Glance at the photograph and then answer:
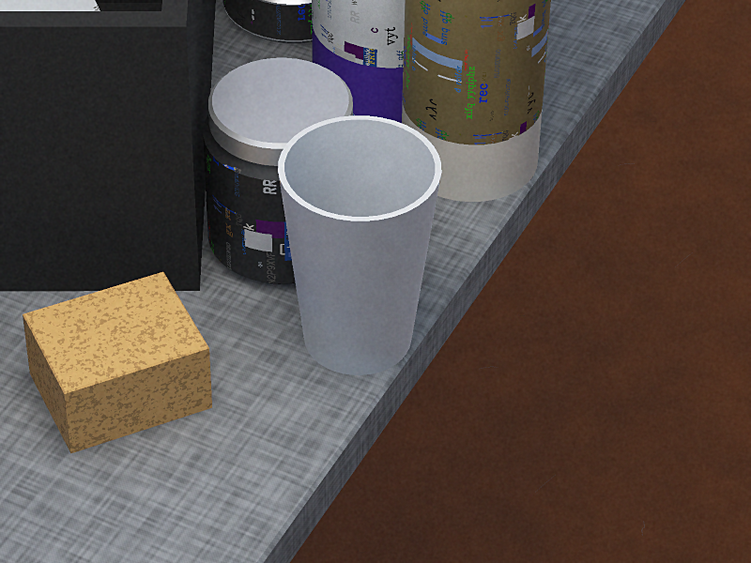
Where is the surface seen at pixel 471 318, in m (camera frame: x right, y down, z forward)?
(0.103, 0.040, 2.509)

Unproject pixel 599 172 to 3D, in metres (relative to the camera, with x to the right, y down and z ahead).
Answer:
(0.258, -0.126, 2.690)

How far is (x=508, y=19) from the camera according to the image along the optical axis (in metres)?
1.19

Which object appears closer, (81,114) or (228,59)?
(81,114)

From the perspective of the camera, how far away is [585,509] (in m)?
2.31

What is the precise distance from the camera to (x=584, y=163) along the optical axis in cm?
270.1

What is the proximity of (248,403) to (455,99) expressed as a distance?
199 mm

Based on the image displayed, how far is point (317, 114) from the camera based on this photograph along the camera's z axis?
3.834 feet

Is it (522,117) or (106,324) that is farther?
(522,117)

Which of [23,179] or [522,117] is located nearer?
[23,179]

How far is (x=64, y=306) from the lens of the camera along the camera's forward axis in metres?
1.14

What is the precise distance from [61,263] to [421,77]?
211 mm

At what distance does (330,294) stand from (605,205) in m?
1.55

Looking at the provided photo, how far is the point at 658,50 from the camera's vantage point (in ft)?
9.39

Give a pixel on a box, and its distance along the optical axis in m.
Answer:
[117, 361], 1.114 m

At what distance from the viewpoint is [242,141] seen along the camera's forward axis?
1.16m

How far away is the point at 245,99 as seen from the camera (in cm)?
117.7

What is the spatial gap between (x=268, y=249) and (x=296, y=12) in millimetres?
209
